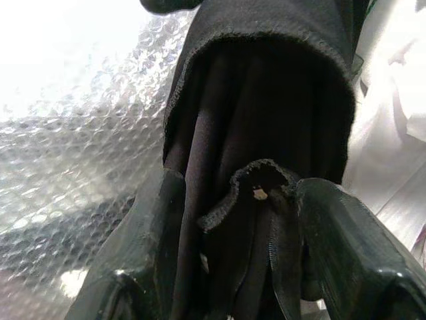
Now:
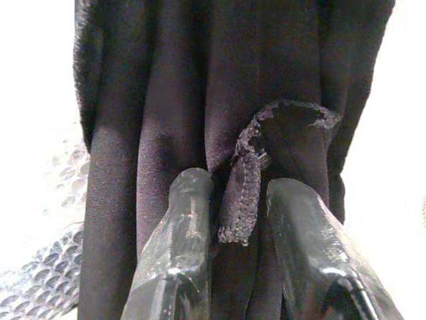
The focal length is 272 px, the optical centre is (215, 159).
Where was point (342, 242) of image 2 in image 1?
on the gripper
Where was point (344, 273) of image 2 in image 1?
on the gripper
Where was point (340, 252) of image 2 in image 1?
on the gripper
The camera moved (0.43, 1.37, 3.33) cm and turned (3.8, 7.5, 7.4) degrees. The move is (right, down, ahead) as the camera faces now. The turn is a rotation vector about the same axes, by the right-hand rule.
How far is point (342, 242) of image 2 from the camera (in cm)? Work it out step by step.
Match in image 1: it moves with the camera, so can't triangulate
Estimated depth: about 5.6 cm
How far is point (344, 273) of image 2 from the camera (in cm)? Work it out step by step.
Match in image 1: it moves with the camera, so can't triangulate
Estimated depth: about 5.1 cm
